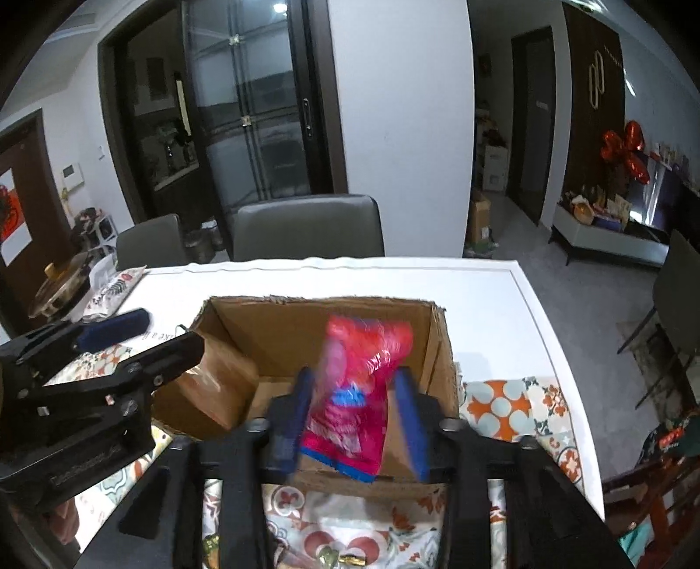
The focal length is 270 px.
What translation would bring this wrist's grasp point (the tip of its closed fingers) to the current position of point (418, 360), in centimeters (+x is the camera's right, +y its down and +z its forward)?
(6.7, 2.5, 14.7)

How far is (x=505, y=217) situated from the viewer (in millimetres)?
2328

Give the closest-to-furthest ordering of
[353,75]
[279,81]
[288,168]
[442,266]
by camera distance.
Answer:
[442,266] < [353,75] < [279,81] < [288,168]

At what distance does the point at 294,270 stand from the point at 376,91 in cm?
91.1

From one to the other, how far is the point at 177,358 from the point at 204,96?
5.235 ft

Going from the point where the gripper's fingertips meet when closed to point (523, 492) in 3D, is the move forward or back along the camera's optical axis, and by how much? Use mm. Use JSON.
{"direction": "back", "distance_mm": 77}

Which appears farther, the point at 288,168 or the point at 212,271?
the point at 288,168

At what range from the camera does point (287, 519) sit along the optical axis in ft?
0.695

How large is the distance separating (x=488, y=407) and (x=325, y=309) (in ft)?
0.780

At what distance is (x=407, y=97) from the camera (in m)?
0.885

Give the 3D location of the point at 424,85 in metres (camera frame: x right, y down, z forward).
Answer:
(0.295, -0.909, 0.834)

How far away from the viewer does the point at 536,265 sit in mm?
1684

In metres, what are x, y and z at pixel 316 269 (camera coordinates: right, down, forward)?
(-0.079, -0.066, 0.550)

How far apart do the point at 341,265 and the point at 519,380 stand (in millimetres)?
399

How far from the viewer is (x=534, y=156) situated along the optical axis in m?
2.033

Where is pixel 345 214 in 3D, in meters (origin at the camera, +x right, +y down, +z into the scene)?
(-0.020, -0.193, 0.579)

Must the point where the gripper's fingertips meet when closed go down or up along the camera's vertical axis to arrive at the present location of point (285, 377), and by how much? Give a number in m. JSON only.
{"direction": "down", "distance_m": 0.062}

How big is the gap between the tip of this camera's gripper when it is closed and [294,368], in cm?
21.0

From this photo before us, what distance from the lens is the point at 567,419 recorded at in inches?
9.85

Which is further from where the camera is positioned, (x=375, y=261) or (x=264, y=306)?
(x=375, y=261)

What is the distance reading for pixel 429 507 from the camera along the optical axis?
0.701ft

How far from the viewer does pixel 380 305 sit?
233 millimetres

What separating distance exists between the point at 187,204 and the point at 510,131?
3548mm

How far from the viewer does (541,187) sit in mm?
1988

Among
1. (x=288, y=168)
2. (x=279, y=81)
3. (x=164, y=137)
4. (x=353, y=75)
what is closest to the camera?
(x=353, y=75)

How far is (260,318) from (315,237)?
376 mm

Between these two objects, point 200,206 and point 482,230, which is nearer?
point 482,230
